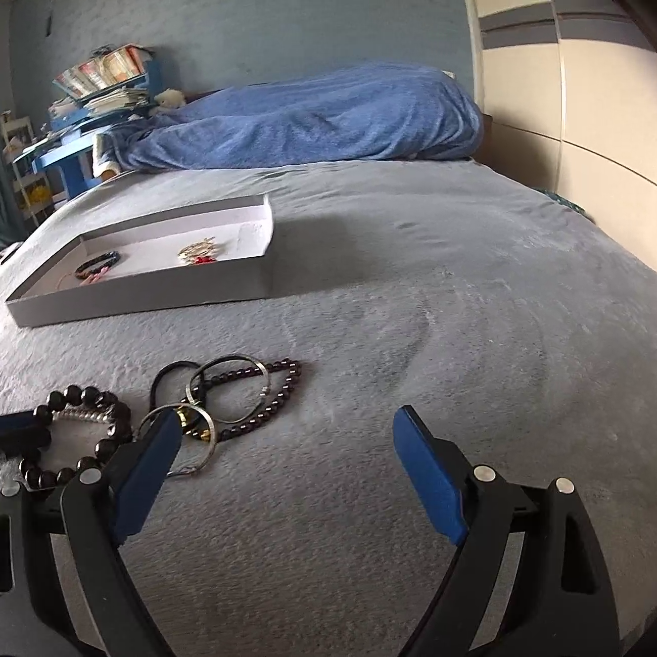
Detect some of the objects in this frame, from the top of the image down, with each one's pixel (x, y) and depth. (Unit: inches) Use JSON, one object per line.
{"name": "blue blanket", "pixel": [374, 111], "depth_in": 31.0}
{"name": "blue desk", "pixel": [65, 156], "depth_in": 47.6}
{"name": "black cord bracelet", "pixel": [94, 266], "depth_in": 14.1}
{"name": "gray box", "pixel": [149, 275], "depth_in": 9.0}
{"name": "black cord bracelet", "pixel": [200, 393], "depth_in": 6.9}
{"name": "black bead bracelet", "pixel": [89, 403], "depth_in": 6.6}

